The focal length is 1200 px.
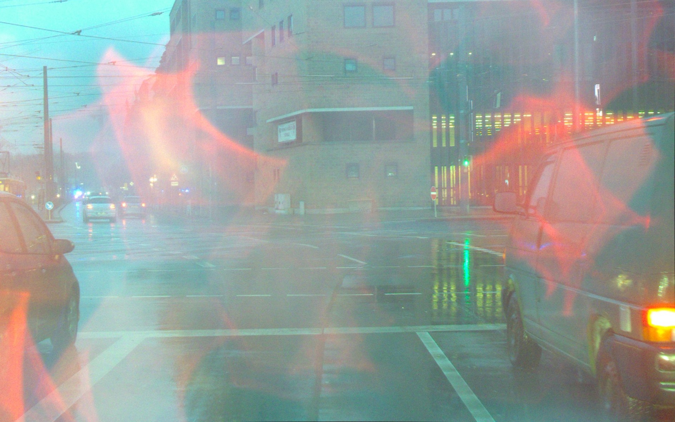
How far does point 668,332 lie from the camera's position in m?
6.11

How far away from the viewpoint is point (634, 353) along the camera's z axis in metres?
6.17

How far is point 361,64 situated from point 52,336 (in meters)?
67.7

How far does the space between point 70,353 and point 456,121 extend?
221 feet

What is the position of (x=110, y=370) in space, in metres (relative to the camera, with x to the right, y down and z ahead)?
(-1.84, 1.33, 9.85)

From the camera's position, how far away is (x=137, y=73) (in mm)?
19406

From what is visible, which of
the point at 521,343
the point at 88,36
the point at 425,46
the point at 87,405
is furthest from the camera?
the point at 425,46

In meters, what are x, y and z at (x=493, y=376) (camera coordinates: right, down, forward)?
(0.81, 0.87, 6.18)

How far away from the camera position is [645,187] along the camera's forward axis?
248 inches

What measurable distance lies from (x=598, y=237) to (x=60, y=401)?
4154 millimetres

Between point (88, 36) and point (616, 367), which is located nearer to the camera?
point (616, 367)

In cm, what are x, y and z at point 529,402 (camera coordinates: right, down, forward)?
(99, 99, 614)

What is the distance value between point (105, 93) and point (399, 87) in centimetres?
5653

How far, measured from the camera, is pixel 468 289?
634 centimetres

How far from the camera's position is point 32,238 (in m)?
8.58

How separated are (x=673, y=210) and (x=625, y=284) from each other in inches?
17.9

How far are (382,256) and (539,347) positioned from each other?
227 feet

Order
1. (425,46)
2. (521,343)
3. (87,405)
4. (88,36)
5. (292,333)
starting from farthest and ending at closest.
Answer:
(425,46) > (88,36) > (292,333) > (87,405) > (521,343)

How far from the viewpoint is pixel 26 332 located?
8.49 m

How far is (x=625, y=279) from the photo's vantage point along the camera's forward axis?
20.7 ft

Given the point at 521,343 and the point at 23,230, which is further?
the point at 23,230

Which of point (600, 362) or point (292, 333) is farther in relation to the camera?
point (292, 333)

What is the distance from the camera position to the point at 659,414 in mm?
6016
